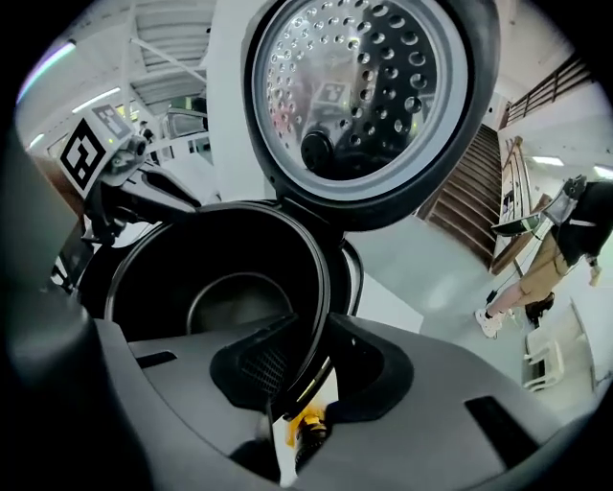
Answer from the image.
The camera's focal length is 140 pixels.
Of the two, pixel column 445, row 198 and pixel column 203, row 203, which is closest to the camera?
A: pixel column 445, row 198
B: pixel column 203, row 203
B: pixel column 203, row 203
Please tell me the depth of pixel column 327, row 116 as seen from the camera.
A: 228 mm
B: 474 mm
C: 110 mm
C: 110 mm
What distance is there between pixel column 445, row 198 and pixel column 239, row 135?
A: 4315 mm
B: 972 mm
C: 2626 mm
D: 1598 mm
C: 2626 mm
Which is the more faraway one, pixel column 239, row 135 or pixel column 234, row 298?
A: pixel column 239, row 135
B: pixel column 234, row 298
A: pixel column 239, row 135
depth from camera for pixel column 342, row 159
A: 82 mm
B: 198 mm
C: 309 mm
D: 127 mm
D: 127 mm
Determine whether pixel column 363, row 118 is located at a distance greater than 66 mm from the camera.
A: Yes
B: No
A: Yes
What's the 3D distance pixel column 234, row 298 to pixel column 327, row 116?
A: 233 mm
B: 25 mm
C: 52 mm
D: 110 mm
A: 233 mm
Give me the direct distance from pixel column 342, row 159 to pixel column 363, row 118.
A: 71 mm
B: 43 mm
B: 43 mm
